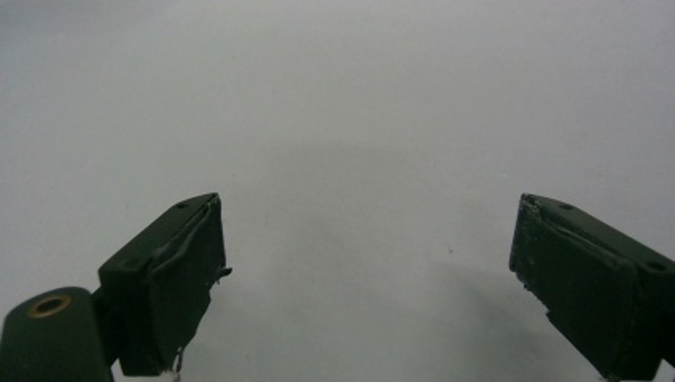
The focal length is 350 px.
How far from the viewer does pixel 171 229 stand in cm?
7.6

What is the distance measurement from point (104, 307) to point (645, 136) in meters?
0.224

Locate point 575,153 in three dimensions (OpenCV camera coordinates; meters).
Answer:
(0.112, -0.018, 0.161)

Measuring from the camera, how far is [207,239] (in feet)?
0.282

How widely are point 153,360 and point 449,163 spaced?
136 mm

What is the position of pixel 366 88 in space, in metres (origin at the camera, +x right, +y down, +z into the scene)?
(0.017, -0.056, 0.188)

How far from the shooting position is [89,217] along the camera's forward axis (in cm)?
14.5

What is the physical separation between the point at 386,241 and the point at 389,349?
4.0 centimetres

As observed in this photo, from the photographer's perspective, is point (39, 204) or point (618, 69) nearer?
point (39, 204)

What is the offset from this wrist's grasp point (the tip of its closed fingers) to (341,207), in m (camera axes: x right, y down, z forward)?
(-0.007, -0.002, 0.035)

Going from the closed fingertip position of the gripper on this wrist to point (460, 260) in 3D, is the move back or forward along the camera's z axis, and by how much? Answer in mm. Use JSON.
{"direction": "forward", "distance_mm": 21}

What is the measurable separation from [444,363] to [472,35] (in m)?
0.190

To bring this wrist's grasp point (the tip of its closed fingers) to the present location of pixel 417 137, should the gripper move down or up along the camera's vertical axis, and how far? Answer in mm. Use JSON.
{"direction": "up", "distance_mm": 35}

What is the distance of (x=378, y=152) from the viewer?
16.3 cm

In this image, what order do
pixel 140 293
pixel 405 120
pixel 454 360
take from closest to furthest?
pixel 140 293
pixel 454 360
pixel 405 120

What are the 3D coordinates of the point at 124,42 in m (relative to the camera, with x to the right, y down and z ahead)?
(-0.135, -0.096, 0.219)

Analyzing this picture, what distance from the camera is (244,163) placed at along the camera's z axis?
0.526 ft

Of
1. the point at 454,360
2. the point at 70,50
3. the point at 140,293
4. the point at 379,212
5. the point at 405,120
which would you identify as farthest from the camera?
the point at 70,50

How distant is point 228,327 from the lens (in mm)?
120

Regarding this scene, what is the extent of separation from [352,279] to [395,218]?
32 millimetres

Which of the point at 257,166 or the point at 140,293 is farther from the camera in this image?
the point at 257,166

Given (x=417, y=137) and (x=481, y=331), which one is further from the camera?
(x=417, y=137)

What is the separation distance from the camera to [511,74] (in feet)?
0.631

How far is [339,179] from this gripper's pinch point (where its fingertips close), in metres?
0.046

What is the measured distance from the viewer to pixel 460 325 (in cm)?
12.0

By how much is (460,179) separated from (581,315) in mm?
88

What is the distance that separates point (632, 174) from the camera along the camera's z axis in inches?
6.08
